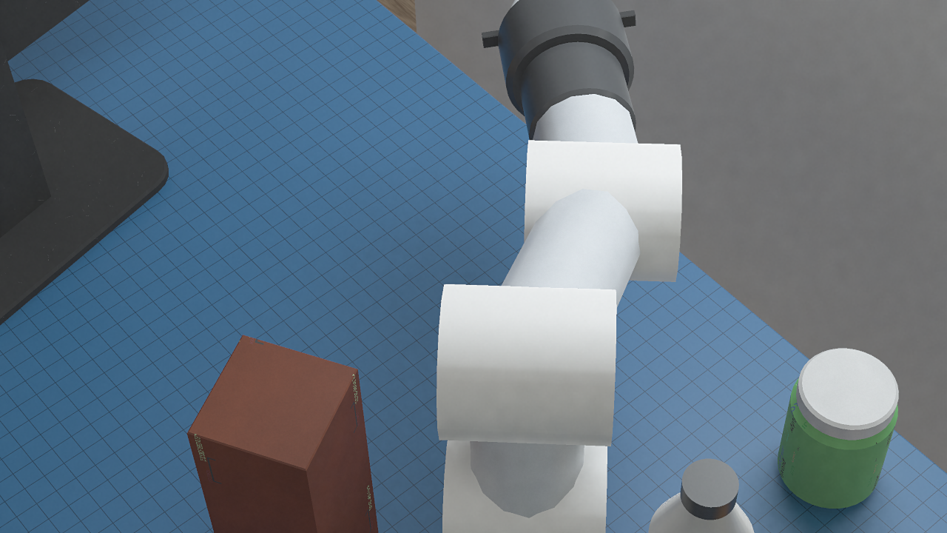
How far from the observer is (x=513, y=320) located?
85.0 centimetres

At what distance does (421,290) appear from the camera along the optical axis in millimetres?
1228

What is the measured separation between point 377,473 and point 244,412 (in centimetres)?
21.7

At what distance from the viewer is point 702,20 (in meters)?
1.67

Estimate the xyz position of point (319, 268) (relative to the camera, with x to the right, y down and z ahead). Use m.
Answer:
(-0.112, 0.001, 1.243)

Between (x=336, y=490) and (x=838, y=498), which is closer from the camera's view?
(x=336, y=490)

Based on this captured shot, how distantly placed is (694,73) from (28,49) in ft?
2.22

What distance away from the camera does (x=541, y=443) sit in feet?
2.86

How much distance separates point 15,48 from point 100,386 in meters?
0.25

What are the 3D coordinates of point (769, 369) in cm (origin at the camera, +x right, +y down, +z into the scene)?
(20.3, 7.0, 117.9)

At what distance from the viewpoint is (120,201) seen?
4.179 ft

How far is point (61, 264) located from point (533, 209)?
43.2cm

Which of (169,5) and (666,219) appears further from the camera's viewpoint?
(169,5)

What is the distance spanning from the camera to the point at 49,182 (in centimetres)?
128.7

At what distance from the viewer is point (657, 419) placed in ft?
3.79

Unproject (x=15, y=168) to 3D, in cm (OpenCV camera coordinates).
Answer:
(-32.8, -7.0, 123.1)

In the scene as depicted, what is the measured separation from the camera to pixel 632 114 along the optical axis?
1046mm

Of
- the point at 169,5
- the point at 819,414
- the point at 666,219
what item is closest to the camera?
the point at 666,219

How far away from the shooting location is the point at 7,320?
1219 mm

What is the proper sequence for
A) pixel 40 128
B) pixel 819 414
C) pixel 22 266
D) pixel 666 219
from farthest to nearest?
pixel 40 128 > pixel 22 266 > pixel 819 414 > pixel 666 219

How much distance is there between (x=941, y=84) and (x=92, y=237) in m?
0.71

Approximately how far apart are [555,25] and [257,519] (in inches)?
13.84
